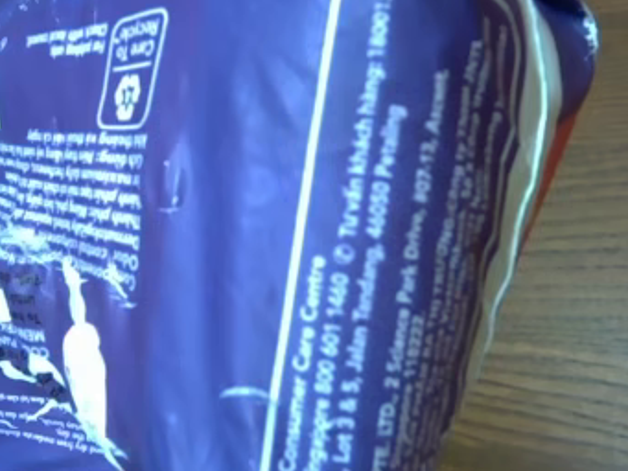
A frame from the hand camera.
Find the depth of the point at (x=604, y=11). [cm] Estimated at 39 cm.
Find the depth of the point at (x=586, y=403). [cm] Estimated at 30 cm.
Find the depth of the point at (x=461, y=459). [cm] Estimated at 31 cm.
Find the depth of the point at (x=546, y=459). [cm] Estimated at 29 cm.
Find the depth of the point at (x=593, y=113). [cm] Estimated at 36 cm.
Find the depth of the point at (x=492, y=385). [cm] Estimated at 32 cm.
